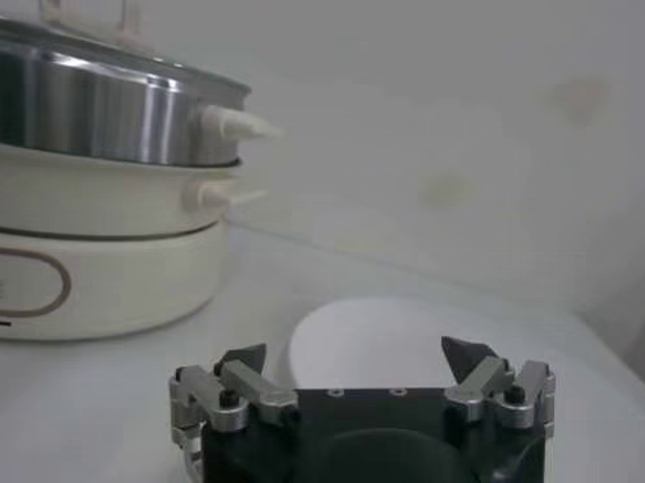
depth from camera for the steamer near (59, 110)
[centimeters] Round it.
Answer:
Maybe 28 centimeters.
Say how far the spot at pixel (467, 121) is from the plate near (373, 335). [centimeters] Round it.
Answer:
Looks like 39 centimeters.
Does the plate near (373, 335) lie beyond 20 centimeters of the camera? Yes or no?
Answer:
yes
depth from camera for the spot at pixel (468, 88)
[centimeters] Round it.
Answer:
Approximately 64 centimeters.
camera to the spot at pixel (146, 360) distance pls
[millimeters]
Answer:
The camera is 344 millimeters from the spot at pixel (146, 360).
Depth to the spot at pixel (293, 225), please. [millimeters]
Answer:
737 millimeters, roughly.
